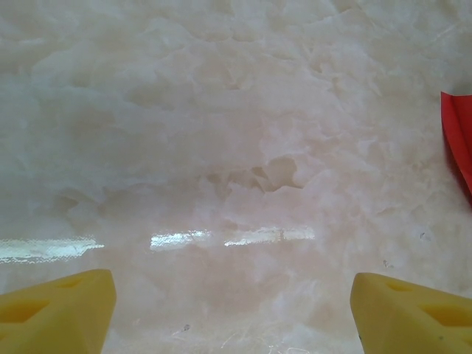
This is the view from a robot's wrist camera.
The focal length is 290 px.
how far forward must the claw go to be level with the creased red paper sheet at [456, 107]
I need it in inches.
approximately 9.8 in
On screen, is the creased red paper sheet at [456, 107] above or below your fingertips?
above
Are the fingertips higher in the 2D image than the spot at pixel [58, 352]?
yes
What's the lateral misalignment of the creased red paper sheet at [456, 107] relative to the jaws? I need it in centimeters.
right: 24.4 cm
